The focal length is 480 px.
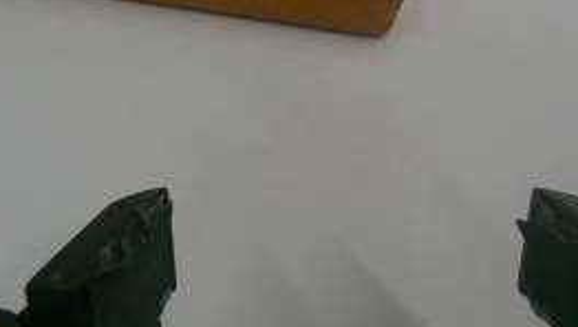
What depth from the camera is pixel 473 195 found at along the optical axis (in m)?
0.153

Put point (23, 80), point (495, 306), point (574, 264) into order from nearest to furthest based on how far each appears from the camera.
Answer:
point (574, 264) < point (495, 306) < point (23, 80)

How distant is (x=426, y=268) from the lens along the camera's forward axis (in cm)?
13.7

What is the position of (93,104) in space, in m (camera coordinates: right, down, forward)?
(-0.062, -0.018, 0.156)

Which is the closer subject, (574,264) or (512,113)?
(574,264)

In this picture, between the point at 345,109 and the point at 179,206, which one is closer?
the point at 179,206

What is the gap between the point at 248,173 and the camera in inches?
5.83

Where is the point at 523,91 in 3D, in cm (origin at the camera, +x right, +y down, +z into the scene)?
(9.1, -2.8, 18.4)

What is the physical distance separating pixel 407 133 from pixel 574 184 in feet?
0.199

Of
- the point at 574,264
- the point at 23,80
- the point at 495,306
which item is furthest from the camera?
the point at 23,80

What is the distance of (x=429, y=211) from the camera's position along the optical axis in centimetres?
14.8

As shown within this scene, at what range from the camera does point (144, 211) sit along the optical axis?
8.4 centimetres

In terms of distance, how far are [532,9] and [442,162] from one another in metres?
0.107

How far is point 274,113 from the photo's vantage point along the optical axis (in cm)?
16.2

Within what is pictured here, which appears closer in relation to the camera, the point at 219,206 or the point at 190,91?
the point at 219,206

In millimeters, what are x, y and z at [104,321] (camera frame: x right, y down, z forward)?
(-25, 22, 66)

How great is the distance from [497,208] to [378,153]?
0.042m

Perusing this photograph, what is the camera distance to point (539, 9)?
0.217m

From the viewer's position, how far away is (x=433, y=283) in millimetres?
134

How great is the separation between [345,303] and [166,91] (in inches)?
3.55

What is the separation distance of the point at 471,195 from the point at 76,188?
12.1cm

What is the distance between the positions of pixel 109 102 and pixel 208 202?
0.159ft

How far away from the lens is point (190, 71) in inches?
6.65
